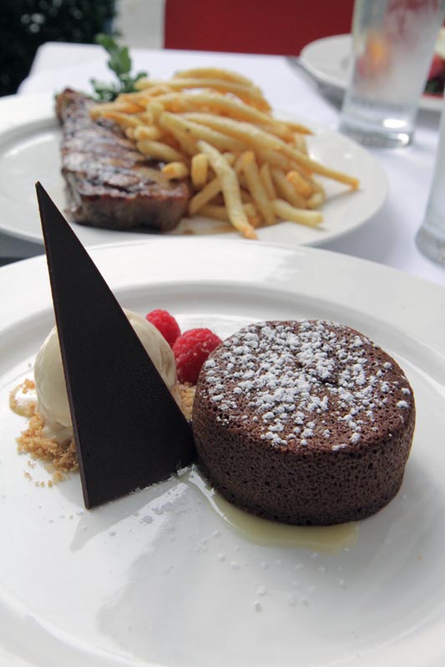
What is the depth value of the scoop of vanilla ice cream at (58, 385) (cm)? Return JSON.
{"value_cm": 44.6}
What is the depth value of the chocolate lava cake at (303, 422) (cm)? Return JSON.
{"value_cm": 42.2}
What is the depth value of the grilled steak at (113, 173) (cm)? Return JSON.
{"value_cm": 61.1}
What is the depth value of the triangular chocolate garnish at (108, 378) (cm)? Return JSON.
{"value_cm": 43.0}
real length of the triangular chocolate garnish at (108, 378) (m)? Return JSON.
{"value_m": 0.123}
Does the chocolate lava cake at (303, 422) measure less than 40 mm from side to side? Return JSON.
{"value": false}
